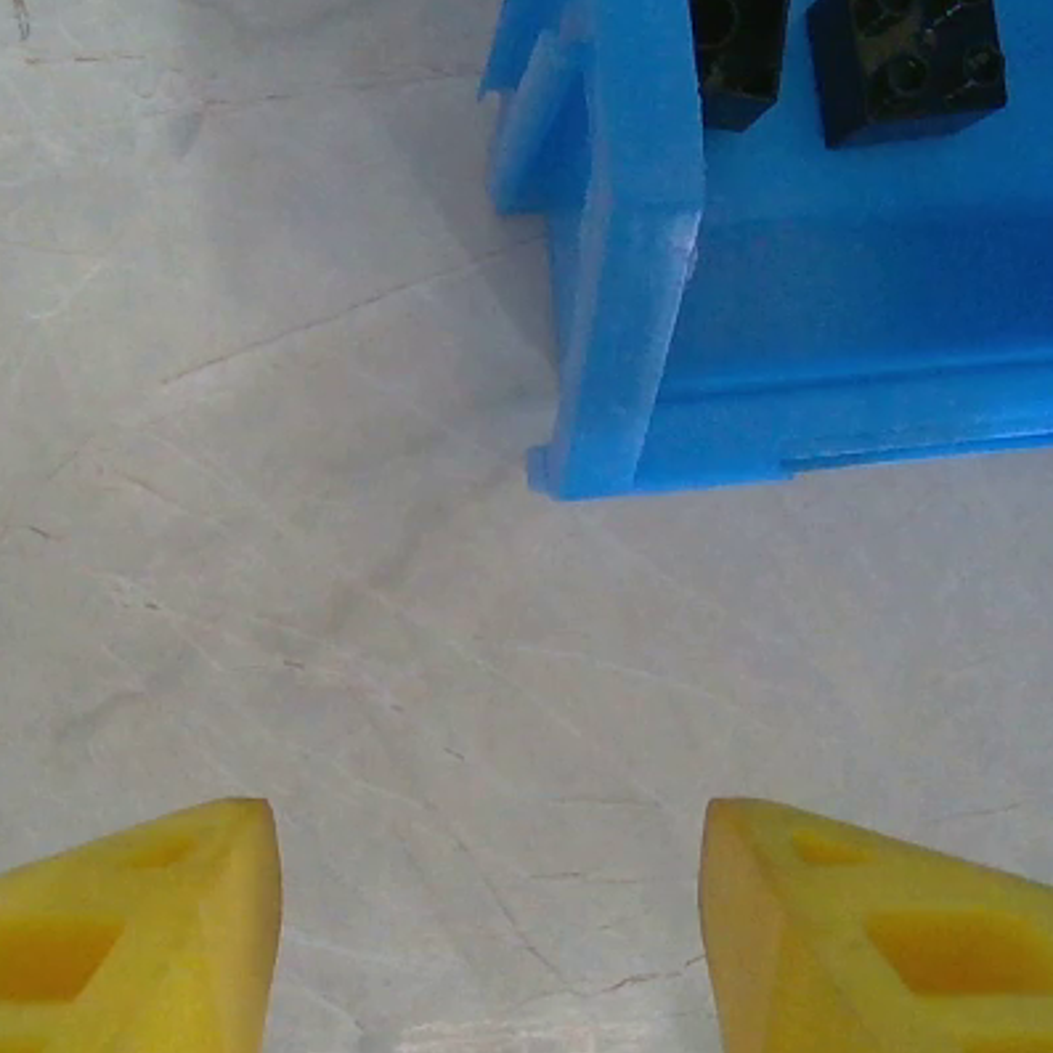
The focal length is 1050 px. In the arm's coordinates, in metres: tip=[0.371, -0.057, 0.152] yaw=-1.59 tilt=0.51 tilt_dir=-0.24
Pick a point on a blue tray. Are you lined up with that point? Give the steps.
Blue tray: pixel (603, 221)
Spot straight below the gripper: (412, 654)
Gap right in the image ≈ 0.018 m
Gap up in the image ≈ 0.064 m
Image right, in the arm's axes = (cos(yaw), sin(yaw)) = (cos(-1.59), sin(-1.59)) = (-0.019, -1.000)
Image up, in the arm's axes = (-sin(yaw), cos(yaw)) = (1.000, -0.019)
Move = gap right * image right + gap up * image up = 0.018 * (-0.019, -1.000) + 0.064 * (1.000, -0.019) = (0.064, -0.019) m
Goal = tip + move = (0.371, -0.057) + (0.064, -0.019) = (0.435, -0.076) m
Length of the move = sqrt(0.064^2 + (-0.019)^2) = 0.067 m
Lined up (within 0.02 m)? 0.067 >= 0.02, so no
